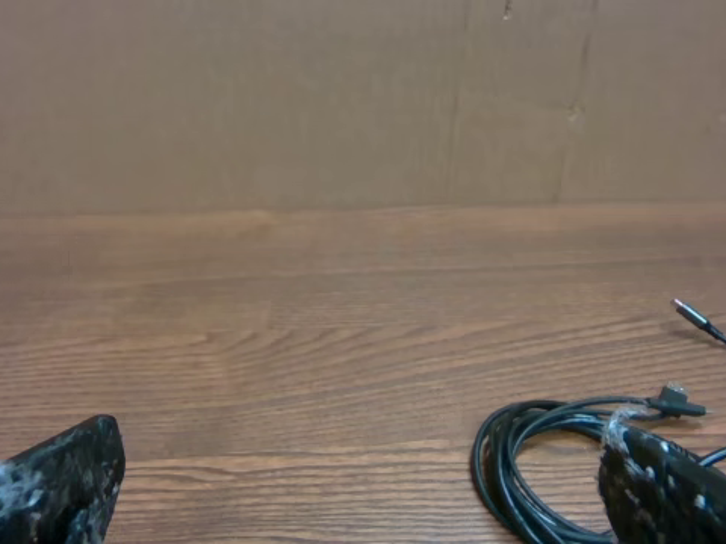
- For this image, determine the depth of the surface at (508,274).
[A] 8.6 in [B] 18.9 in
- B
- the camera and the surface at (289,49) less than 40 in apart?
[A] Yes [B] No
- A
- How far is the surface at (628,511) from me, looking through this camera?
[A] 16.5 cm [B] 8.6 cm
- B
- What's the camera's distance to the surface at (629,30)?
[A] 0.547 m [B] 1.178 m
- A
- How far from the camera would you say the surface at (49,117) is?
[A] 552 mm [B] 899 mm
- A
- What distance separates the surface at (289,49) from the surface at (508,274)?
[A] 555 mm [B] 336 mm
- B
